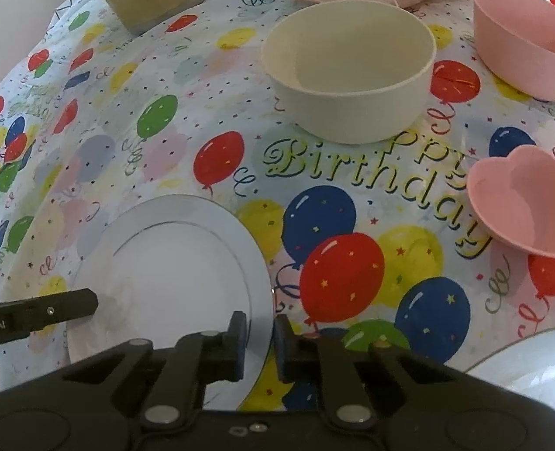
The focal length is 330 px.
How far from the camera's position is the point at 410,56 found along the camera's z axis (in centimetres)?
18.1

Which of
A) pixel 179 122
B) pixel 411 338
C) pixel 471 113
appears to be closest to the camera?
pixel 411 338

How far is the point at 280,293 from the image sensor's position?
0.18 metres

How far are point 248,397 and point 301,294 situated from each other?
65 mm

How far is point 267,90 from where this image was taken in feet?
0.83

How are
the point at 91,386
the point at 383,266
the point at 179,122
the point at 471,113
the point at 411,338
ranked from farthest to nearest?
1. the point at 179,122
2. the point at 471,113
3. the point at 383,266
4. the point at 411,338
5. the point at 91,386

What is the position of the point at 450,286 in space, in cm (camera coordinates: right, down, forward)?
(9.5, 3.2, 15.7)

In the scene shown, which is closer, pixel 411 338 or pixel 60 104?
pixel 411 338

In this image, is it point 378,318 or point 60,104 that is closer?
point 378,318

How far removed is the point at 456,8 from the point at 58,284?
477mm

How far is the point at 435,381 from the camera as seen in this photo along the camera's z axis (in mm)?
69

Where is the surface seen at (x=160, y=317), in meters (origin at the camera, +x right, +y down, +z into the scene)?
(-0.067, 0.052, 0.173)

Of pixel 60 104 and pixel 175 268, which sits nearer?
pixel 175 268

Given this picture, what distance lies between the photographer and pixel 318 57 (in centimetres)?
21.7

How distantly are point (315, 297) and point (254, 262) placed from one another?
4.1 cm

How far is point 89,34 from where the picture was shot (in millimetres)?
413

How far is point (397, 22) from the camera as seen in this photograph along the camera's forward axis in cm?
18.2

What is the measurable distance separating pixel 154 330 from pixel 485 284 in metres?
0.19

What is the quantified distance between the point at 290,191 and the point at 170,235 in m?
0.08

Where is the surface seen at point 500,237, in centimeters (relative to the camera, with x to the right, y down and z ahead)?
(11.8, 0.4, 14.3)

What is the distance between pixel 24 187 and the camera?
12.12 inches

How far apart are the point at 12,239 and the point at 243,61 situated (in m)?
0.30

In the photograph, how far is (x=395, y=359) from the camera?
7.7cm
